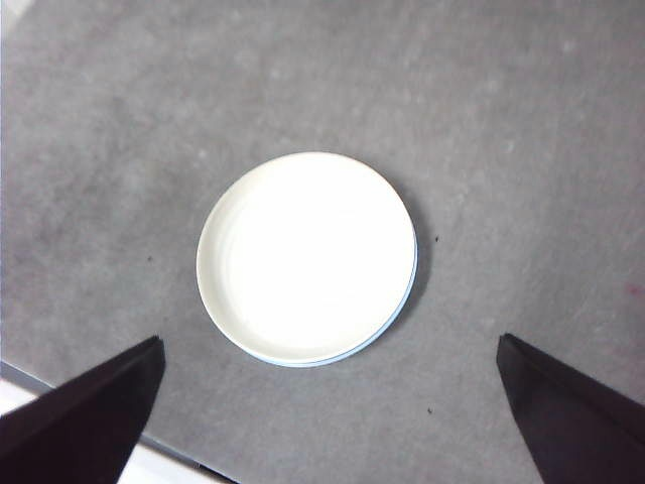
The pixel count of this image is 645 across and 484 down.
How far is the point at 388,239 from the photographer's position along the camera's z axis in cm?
42.6

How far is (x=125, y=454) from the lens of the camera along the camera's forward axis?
0.345ft

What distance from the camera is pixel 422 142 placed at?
464 mm

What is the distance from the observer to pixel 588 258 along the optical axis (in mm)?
380

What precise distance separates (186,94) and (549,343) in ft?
1.602

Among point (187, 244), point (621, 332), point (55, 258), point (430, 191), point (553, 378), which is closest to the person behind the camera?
point (553, 378)

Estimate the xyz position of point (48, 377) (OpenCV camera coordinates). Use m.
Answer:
(-0.282, 0.137, 0.457)

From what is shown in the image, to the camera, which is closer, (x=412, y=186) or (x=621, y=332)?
(x=621, y=332)

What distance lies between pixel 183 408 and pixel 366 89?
377 mm

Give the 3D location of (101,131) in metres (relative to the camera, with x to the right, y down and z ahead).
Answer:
(-0.291, -0.139, 0.581)

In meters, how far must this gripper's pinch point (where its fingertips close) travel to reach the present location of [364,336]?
0.266

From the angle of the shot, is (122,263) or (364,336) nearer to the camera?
(364,336)

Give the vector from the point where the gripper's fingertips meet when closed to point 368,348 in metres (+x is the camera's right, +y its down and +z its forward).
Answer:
(0.032, 0.064, 0.271)

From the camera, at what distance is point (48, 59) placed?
2.200ft

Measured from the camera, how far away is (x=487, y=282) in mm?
393

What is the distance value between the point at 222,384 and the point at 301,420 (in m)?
0.082

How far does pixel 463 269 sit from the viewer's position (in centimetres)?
40.2

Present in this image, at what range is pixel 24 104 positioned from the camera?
64.1cm

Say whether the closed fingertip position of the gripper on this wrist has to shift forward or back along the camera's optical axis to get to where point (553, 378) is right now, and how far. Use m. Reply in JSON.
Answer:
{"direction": "back", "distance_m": 0.028}

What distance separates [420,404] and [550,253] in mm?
168

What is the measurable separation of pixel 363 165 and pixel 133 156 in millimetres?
293

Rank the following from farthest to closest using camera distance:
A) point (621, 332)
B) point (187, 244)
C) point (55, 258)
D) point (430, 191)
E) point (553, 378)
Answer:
point (55, 258) → point (187, 244) → point (430, 191) → point (621, 332) → point (553, 378)

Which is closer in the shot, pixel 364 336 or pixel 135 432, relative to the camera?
pixel 135 432

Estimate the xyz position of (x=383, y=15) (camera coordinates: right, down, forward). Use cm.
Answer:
(6.3, -26.9, 54.7)

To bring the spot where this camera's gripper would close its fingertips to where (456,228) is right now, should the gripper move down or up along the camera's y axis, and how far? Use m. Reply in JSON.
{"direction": "up", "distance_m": 0.041}

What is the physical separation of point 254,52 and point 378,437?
0.465 meters

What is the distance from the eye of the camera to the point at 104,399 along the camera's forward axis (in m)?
0.095
